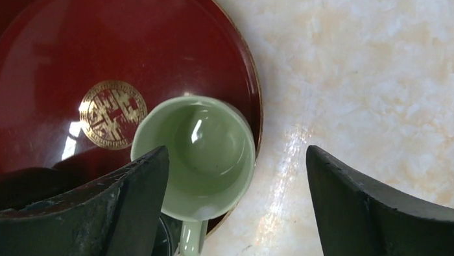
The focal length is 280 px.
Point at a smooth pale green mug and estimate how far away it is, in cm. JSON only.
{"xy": [193, 150], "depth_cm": 27.8}
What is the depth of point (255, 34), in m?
0.282
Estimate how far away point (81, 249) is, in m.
0.067
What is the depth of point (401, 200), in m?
0.079
